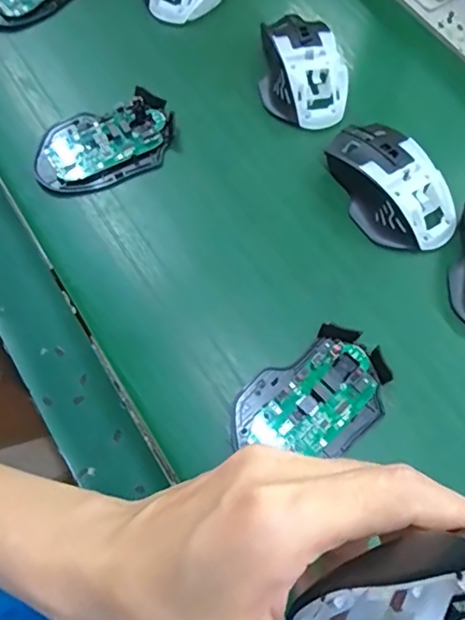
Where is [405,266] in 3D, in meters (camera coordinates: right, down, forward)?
(0.128, -0.033, 0.394)

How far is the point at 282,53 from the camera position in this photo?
42.8 cm

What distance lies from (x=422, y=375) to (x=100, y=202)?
0.272 meters

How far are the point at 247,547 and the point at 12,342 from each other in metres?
0.279

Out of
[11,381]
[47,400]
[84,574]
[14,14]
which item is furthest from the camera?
[11,381]

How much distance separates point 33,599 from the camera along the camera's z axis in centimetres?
18.5

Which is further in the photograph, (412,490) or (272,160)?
(272,160)

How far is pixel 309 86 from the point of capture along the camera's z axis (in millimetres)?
434

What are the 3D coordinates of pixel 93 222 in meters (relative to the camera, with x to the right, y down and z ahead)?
(-0.107, -0.068, 0.408)

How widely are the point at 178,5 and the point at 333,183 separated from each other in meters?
0.221

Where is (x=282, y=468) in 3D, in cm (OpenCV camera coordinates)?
(1.6, 4.9, 16.7)

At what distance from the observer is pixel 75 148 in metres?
0.423

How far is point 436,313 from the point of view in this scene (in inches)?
14.93

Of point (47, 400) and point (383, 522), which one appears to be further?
point (47, 400)

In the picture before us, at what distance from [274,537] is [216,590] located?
25mm

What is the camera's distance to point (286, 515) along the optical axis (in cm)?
15.1

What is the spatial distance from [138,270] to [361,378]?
0.178 m

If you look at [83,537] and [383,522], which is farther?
[83,537]

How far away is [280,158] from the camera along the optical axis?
43.3 centimetres

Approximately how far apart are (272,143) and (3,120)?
0.768 ft

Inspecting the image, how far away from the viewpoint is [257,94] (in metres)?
0.450

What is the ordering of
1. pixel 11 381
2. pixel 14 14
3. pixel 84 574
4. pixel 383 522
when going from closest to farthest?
pixel 383 522 < pixel 84 574 < pixel 14 14 < pixel 11 381

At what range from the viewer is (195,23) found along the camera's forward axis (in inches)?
19.06
